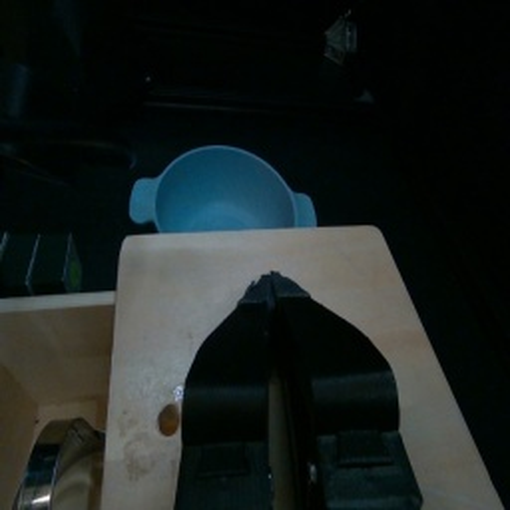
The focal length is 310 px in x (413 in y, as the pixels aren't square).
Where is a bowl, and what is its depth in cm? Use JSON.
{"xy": [220, 200], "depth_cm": 34.3}
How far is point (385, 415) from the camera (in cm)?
7.0
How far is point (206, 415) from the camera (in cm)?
7.0
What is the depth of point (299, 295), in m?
0.116
